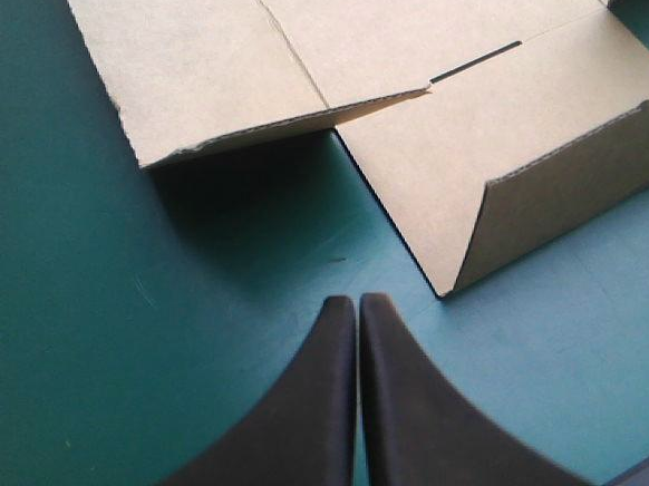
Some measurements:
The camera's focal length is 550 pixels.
end effector centering move for the teal-green cover at pixel 135,375: Left 91 millimeters / down 81 millimeters.
